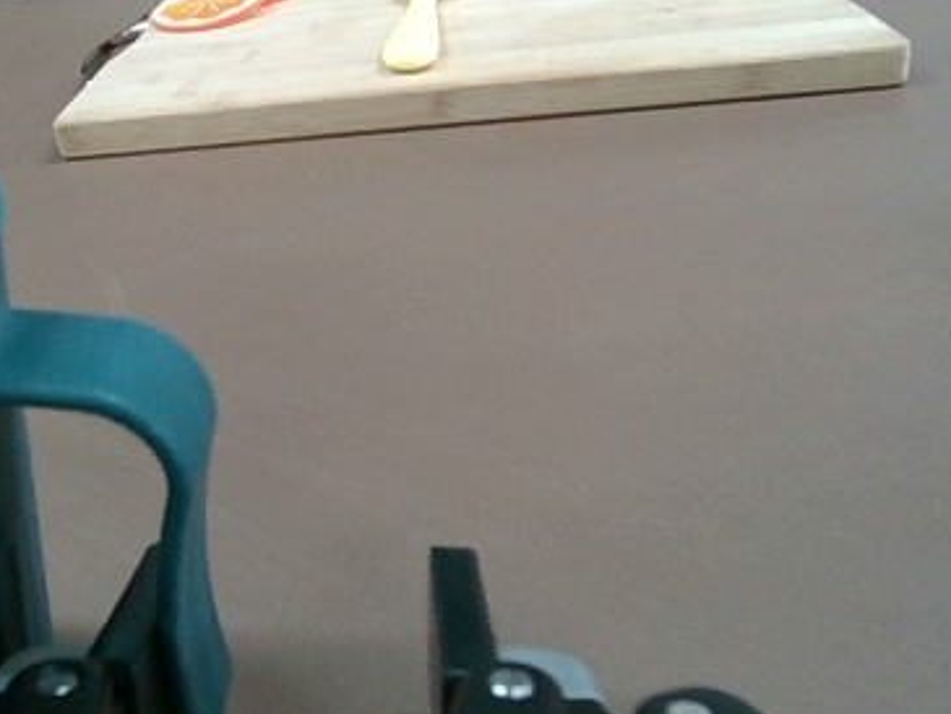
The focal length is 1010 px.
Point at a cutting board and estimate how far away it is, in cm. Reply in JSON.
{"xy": [691, 14], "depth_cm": 42.9}
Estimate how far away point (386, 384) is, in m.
0.248
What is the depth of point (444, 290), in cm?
28.4
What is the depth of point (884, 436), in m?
0.211
